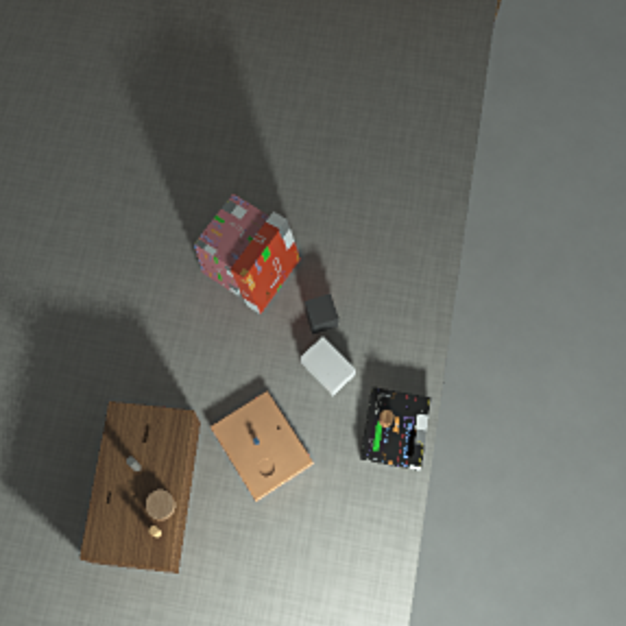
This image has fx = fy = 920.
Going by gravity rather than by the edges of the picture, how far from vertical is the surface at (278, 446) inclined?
Roughly 89°
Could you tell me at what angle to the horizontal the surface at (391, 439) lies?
Roughly 1°
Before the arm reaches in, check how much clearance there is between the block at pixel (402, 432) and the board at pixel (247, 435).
Roughly 0.059 meters
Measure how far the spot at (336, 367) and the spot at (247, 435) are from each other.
Roughly 0.140 meters
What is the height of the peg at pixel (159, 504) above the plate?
Roughly 0.015 meters
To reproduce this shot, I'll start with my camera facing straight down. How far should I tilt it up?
Roughly 18°
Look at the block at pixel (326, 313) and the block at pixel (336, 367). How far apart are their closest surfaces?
Roughly 0.014 meters
